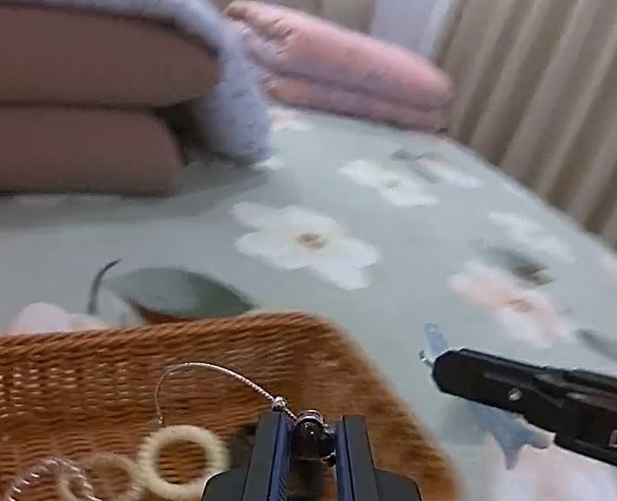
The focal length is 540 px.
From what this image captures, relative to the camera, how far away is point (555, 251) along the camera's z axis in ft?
3.278

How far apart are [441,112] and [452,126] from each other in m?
0.667

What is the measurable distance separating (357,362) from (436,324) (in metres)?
0.239

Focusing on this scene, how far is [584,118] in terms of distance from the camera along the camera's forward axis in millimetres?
1699

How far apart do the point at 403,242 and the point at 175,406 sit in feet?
1.601

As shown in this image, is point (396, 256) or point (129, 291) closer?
point (129, 291)

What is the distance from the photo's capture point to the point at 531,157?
1899mm

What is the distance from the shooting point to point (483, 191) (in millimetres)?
1206

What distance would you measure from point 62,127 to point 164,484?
42.3 cm

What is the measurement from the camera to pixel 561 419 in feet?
0.494

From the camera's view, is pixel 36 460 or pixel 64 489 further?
pixel 36 460

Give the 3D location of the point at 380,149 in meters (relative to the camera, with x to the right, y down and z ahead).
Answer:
(0.165, -0.235, 1.221)

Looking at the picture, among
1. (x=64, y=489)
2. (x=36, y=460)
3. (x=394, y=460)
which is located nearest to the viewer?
(x=64, y=489)

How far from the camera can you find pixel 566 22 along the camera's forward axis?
1745 millimetres

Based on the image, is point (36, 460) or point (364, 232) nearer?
point (36, 460)

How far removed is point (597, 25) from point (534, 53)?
0.937 feet

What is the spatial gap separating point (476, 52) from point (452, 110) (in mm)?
282

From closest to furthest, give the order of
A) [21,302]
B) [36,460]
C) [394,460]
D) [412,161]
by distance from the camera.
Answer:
1. [36,460]
2. [394,460]
3. [21,302]
4. [412,161]

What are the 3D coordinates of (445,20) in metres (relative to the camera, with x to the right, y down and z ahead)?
(0.620, -1.065, 2.251)

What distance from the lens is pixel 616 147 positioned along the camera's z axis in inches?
63.58

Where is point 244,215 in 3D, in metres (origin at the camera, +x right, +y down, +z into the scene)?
(-0.081, -0.044, 0.673)

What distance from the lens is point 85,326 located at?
40.4 cm

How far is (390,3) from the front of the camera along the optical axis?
7.049ft
